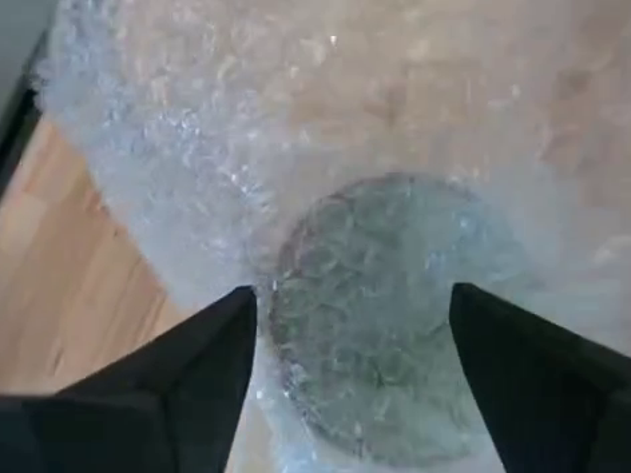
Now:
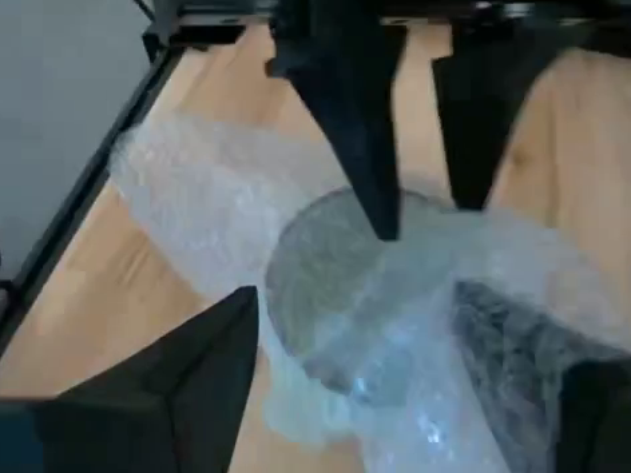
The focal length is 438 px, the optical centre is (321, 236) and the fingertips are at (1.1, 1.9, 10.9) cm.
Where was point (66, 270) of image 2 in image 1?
[22, 192]
